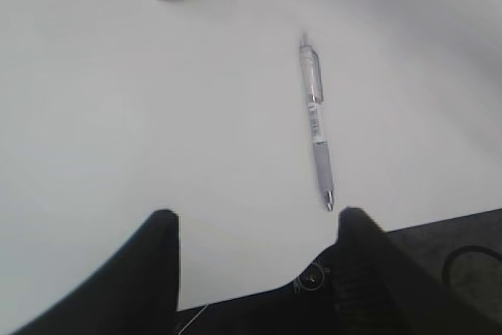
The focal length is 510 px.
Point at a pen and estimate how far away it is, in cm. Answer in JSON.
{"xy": [309, 60], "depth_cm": 42.5}
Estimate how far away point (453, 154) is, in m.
0.442
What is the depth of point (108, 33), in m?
0.403
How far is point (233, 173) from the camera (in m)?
0.400
